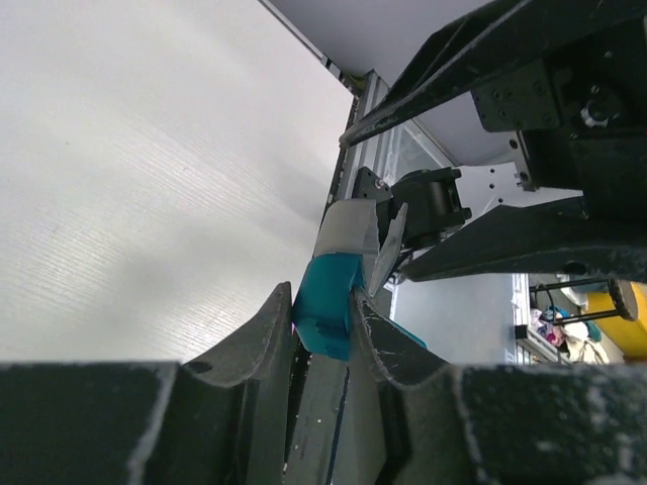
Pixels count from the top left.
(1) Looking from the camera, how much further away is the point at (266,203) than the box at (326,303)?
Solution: By about 12.5 inches.
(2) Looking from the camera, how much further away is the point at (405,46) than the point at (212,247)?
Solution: By about 9.8 inches.
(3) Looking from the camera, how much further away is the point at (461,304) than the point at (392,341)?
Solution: By about 23.4 inches.
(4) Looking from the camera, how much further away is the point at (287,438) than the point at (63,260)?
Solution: By about 3.6 inches.
